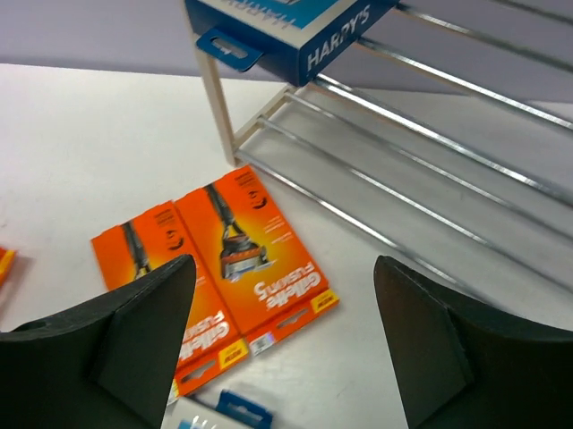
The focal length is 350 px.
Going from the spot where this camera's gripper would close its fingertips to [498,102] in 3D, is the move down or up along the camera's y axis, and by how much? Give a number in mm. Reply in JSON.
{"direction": "up", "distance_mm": 97}

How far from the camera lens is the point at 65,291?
1.269 ft

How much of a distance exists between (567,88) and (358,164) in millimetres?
309

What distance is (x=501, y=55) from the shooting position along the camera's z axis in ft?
1.466

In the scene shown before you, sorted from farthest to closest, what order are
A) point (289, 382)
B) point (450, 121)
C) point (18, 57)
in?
1. point (18, 57)
2. point (450, 121)
3. point (289, 382)

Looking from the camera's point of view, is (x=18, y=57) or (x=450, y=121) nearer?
(x=450, y=121)

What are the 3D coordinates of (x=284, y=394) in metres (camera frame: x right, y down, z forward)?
(0.000, 0.170, 0.329)

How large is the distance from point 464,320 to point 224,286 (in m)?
0.303

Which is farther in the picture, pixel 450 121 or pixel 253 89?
pixel 253 89

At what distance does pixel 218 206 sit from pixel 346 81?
273 mm

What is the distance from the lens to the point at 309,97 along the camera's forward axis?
1.653 ft

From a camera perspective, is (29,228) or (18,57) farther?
(18,57)

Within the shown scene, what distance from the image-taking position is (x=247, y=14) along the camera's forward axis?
9.52 inches

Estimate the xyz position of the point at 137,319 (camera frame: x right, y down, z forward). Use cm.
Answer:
(-3.9, 2.8, 9.3)

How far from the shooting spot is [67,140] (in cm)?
49.4

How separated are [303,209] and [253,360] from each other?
17.7 cm

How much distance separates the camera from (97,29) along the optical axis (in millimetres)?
507

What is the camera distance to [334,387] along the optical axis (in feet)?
1.082

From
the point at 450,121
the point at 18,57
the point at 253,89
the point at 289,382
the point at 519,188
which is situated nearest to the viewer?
the point at 289,382

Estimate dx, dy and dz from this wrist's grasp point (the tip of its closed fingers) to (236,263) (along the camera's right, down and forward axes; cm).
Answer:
(-4.7, 3.3, 21.9)

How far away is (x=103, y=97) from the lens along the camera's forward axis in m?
0.533

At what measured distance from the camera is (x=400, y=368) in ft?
0.369

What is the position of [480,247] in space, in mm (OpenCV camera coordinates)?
(217, 38, 389)

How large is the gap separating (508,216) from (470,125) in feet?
0.472

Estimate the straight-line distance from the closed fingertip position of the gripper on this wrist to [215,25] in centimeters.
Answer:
19.5

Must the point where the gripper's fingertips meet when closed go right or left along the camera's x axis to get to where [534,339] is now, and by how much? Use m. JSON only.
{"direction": "right", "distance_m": 0.042}

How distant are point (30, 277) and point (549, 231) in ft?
1.912
